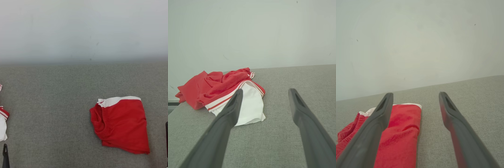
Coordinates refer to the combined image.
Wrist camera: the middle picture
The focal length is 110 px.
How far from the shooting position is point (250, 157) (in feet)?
0.616

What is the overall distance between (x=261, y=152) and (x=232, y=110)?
147 millimetres

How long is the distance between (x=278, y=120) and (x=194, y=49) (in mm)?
677

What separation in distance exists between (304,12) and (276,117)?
52.9 centimetres

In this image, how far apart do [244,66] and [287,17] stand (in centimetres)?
34.0

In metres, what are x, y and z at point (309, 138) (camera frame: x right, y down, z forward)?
(0.035, 0.033, 0.064)

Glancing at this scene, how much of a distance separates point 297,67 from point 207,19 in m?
0.519

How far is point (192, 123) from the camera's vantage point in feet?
0.921

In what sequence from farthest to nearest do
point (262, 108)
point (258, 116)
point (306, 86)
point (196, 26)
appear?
point (196, 26), point (306, 86), point (262, 108), point (258, 116)

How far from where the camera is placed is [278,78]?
37.8 centimetres

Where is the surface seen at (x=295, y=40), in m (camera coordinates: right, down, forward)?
(0.224, -0.225, 0.578)

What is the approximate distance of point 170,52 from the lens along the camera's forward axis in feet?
2.453

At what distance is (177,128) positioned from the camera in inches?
11.04

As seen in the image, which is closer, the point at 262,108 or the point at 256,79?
the point at 262,108

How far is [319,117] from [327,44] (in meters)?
0.500

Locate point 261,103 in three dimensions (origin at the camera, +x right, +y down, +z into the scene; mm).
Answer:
(24, 46, 267)

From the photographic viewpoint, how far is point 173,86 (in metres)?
0.879

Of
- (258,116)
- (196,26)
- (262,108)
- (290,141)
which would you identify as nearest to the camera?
(290,141)

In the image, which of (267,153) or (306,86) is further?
(306,86)

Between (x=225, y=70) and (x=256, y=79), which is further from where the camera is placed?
(x=225, y=70)

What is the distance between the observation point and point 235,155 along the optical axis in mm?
195

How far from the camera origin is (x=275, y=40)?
1.954 ft

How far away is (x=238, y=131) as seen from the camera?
23.2 centimetres
